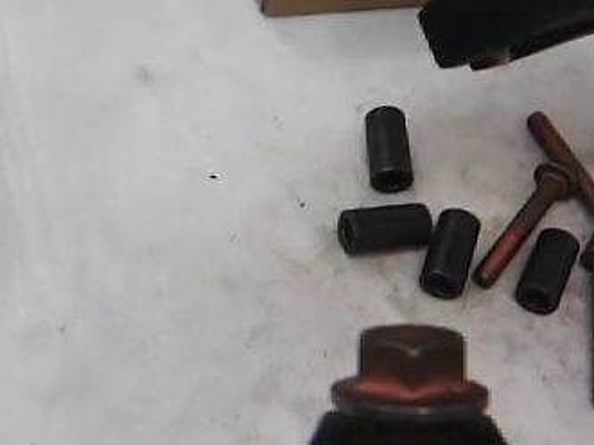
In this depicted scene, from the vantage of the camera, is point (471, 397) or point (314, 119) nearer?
point (471, 397)

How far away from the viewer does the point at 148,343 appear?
301 mm

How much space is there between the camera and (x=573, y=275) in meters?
0.36

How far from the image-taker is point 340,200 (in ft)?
1.16

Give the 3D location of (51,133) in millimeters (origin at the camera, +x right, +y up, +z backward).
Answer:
(-90, 33, -341)

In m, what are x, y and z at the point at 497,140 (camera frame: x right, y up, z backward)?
(0.091, 0.037, -0.394)

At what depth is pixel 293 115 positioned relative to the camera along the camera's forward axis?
374mm

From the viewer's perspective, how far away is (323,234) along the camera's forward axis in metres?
0.34

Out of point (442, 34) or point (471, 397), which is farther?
point (442, 34)

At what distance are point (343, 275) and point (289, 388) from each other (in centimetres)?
5.2

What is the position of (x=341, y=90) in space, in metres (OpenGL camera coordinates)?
(0.020, 0.058, -0.389)

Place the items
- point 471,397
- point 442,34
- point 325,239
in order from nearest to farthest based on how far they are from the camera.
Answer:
point 471,397 → point 442,34 → point 325,239

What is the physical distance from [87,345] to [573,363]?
179 mm

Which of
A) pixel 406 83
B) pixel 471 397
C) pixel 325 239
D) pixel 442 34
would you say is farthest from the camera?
pixel 406 83

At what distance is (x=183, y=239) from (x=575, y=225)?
16.8 centimetres

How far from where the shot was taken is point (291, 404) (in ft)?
0.98

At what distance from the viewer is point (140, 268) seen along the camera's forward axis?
0.32 metres

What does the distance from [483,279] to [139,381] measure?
13.6 centimetres

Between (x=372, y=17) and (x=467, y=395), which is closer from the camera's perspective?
(x=467, y=395)

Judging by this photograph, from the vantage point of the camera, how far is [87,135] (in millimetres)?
344

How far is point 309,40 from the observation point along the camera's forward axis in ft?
1.32

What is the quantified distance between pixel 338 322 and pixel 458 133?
0.12 meters

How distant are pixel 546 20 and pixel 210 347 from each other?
0.15 meters
